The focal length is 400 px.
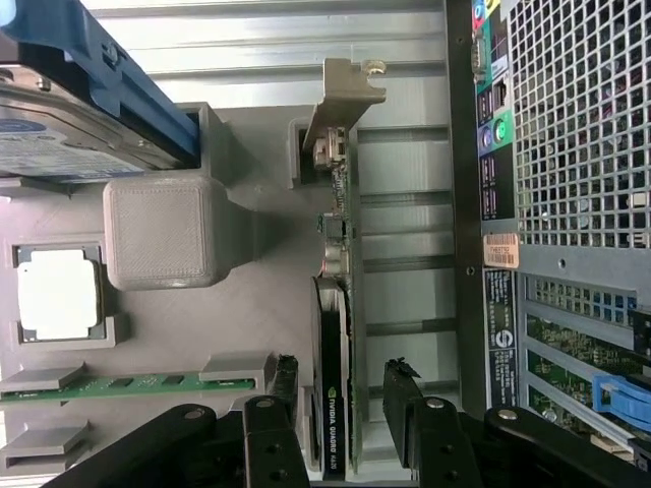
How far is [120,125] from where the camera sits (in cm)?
13.0

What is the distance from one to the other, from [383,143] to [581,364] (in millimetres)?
155

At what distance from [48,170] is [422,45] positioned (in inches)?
8.56

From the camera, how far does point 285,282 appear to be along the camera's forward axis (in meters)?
0.240

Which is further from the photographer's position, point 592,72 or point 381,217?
point 381,217

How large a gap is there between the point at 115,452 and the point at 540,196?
17.5cm

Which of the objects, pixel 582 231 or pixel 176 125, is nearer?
pixel 582 231

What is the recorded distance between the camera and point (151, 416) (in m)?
0.237

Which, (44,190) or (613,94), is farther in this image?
(44,190)

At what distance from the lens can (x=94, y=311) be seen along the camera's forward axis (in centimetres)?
22.0

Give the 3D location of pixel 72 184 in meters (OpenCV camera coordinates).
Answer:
(-0.147, -0.037, 0.231)

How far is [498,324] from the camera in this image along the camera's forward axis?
0.233m

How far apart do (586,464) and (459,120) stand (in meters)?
0.191

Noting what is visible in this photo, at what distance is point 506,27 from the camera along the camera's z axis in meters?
0.191

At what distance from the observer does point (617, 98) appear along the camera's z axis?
12.6cm

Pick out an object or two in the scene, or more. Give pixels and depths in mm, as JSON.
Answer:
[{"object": "gpu", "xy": [333, 390], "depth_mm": 166}]

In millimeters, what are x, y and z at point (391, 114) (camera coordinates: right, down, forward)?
(41, -82, 245)

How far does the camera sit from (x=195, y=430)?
3.53 inches
